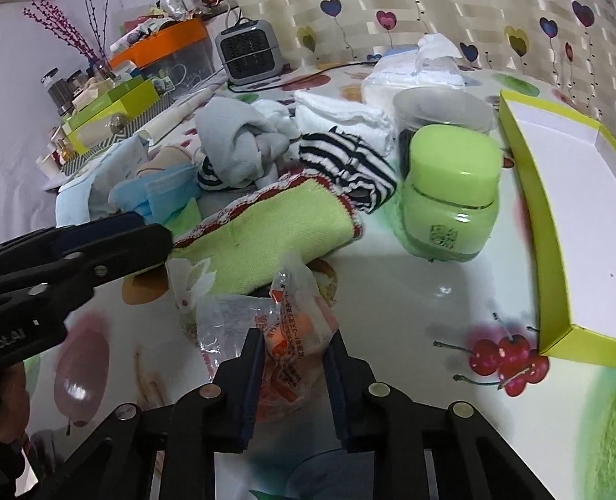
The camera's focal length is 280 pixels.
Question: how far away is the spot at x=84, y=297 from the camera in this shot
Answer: Seen from the camera, the spot at x=84, y=297 lies at a depth of 7.6 cm.

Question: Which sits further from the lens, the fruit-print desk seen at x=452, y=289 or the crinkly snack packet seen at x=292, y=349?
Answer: Between the fruit-print desk seen at x=452, y=289 and the crinkly snack packet seen at x=292, y=349, the one that lies farther from the camera is the fruit-print desk.

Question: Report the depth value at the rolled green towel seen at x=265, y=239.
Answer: The distance between the lens and the rolled green towel seen at x=265, y=239 is 15.0 cm.

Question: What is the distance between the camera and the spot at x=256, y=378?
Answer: Measured from the camera, the spot at x=256, y=378 is 8.6 cm away.

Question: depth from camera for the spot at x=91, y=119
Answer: The spot at x=91, y=119 is at a depth of 49.4 cm.

